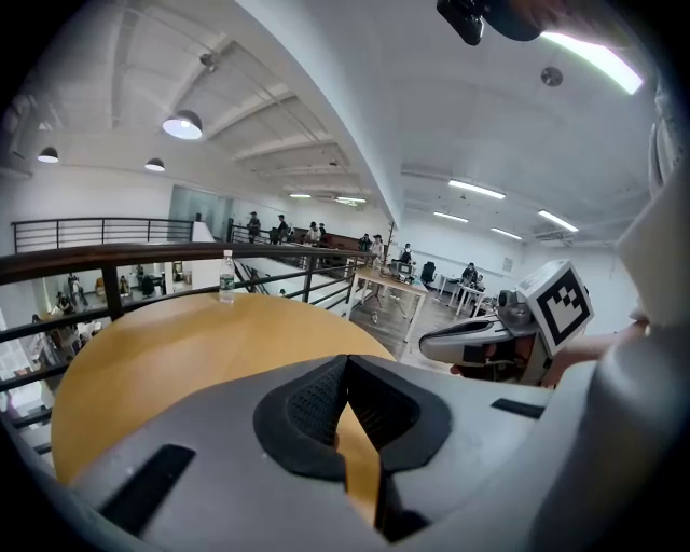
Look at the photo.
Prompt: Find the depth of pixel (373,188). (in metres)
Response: 2.58

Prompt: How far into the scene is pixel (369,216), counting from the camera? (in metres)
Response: 5.62

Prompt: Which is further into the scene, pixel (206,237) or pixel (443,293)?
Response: pixel (443,293)

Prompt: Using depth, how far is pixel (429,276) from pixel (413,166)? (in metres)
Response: 3.70

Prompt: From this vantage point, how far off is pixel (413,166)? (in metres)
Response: 3.68

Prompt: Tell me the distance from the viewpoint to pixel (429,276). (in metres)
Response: 5.54

